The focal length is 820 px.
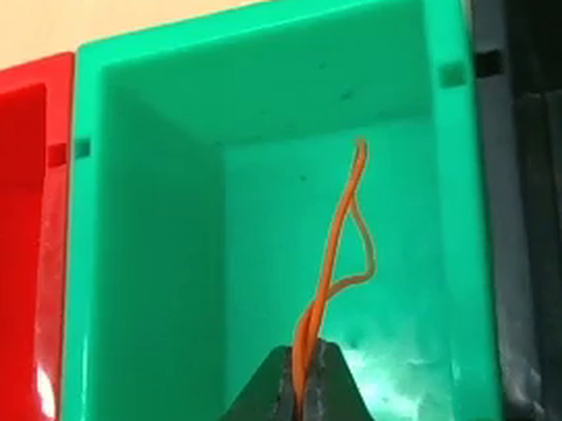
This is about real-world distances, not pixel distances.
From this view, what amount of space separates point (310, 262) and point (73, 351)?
0.093 m

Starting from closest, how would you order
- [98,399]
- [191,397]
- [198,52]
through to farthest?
[98,399] → [198,52] → [191,397]

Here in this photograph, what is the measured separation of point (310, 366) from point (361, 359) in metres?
0.152

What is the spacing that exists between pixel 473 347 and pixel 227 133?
14.6cm

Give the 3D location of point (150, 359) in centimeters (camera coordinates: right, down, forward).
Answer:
(-3.9, 4.6, 25.0)

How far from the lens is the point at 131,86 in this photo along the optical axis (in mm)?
264

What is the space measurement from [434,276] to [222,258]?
3.08 inches

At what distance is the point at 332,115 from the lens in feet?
0.945

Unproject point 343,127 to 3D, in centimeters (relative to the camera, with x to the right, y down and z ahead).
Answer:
(2.3, -3.0, 29.8)

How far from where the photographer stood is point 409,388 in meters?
0.266

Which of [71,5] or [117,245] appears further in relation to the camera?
[71,5]

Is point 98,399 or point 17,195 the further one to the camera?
point 17,195

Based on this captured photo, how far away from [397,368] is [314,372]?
151mm

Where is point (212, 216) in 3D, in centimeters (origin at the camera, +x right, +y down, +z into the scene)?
(-2.4, 0.3, 29.8)

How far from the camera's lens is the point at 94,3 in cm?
37.6

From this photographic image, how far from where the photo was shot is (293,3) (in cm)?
23.3

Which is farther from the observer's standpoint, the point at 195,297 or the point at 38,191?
the point at 38,191

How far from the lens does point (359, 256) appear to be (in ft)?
0.937

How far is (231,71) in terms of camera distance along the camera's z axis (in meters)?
0.259

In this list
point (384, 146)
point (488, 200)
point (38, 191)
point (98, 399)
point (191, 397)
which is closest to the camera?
point (488, 200)

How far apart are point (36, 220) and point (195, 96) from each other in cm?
11.8

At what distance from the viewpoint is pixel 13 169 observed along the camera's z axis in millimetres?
340

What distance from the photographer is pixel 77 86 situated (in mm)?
257
